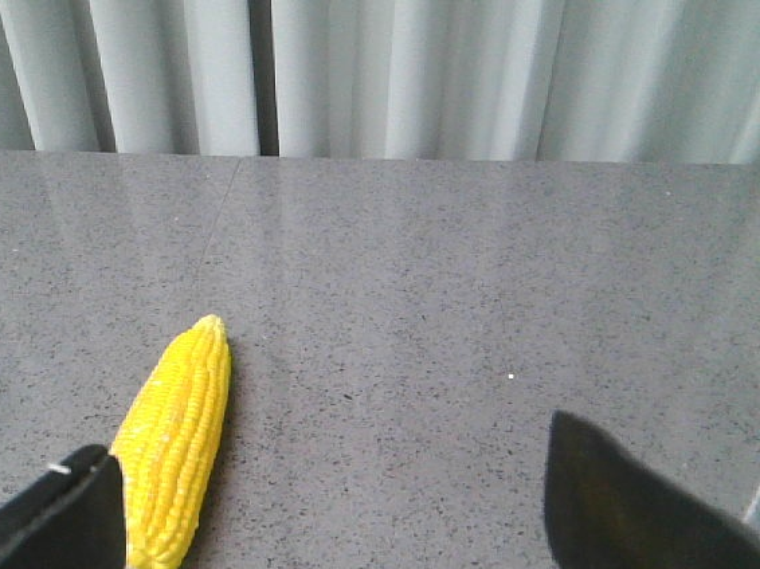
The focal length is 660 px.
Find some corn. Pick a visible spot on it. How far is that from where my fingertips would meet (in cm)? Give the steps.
Where the fingertips would meet: pixel (343, 487), depth ≈ 11.7 cm
Corn: pixel (167, 439), depth ≈ 32.0 cm
Ahead = object depth - fingertip depth = 32.0 - 11.7 = 20.3 cm
Right of the fingertips ≈ -8.0 cm
Down from the fingertips ≈ 3.2 cm
Distance = √(ahead² + right² + down²) = √(20.3² + (-8.0)² + 3.2²) = 22.1 cm
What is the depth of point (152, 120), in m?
0.708
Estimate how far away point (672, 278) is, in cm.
51.6
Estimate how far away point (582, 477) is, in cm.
10.3
